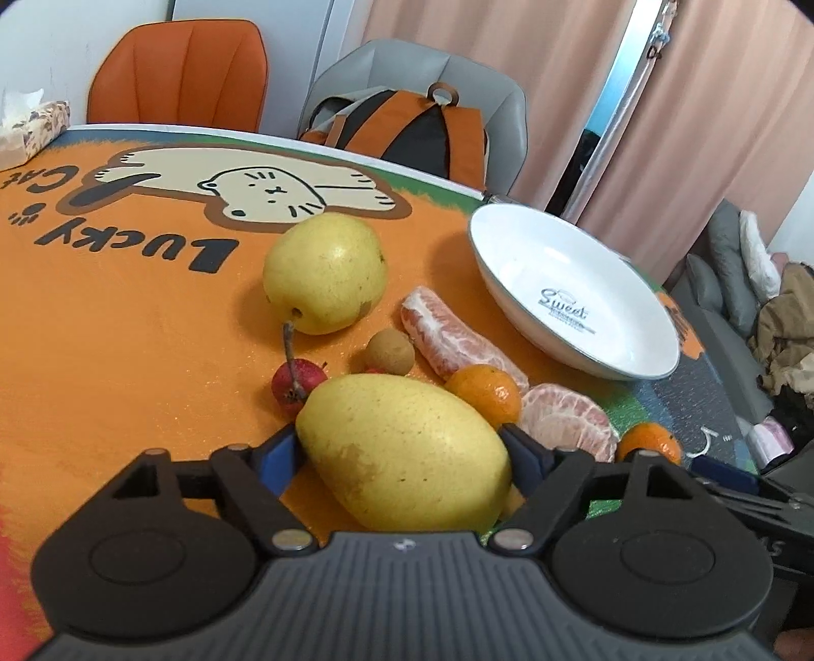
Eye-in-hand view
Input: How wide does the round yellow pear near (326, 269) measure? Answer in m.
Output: 0.064 m
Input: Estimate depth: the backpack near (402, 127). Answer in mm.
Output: 610 mm
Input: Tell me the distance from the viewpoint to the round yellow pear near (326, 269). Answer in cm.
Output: 17.0 cm
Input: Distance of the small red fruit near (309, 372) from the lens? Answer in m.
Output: 0.158 m
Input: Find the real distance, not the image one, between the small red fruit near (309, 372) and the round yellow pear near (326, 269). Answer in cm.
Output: 4.8 cm
